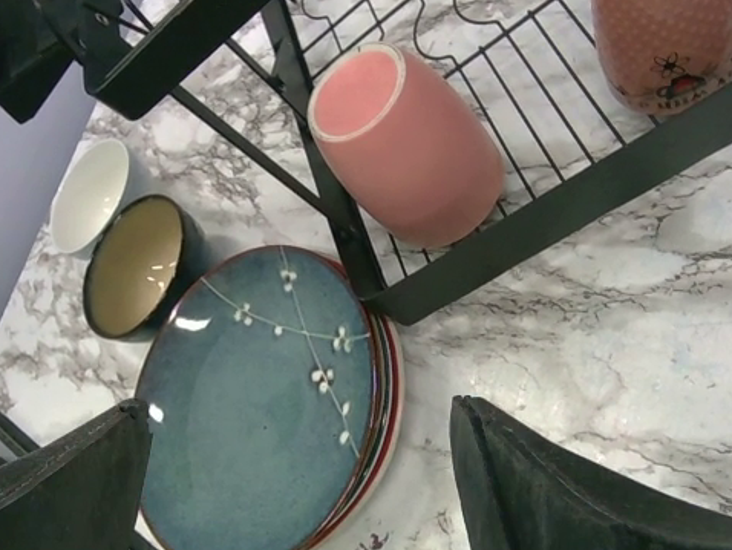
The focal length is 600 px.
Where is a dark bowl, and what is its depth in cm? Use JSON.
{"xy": [153, 255], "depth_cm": 51.9}
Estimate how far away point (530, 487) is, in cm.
9.4
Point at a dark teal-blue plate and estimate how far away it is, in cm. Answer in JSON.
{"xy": [258, 380], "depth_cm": 40.6}
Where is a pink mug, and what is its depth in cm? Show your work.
Location: (411, 152)
Edges: (351, 194), (459, 96)
Span in pixels = sqrt((459 - 351)^2 + (194 - 96)^2) = 146 px
Physical span: about 7.4 cm
Distance = focal length * physical span / span in pixels = 600 * 7.4 / 146 = 30.4 cm
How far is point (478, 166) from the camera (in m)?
0.325
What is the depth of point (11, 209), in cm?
76.1
